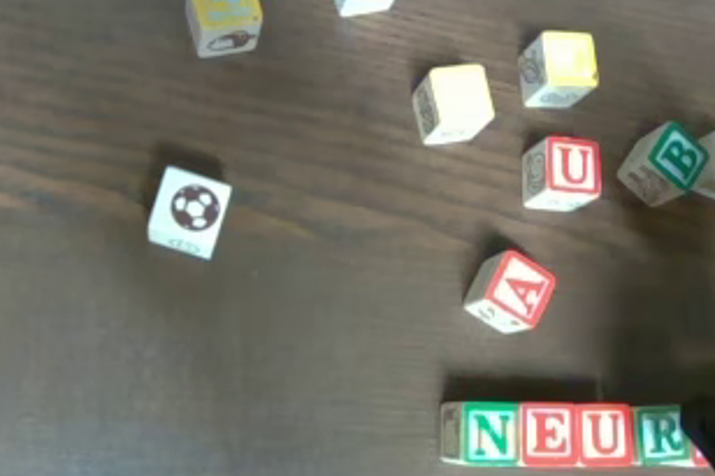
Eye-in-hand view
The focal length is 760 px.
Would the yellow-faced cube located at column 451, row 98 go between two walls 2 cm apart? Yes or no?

no

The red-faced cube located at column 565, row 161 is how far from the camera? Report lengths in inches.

15.3 in

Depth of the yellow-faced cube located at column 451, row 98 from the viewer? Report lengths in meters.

0.378 m

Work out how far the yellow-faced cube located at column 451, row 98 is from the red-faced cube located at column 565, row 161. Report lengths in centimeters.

6.8 cm

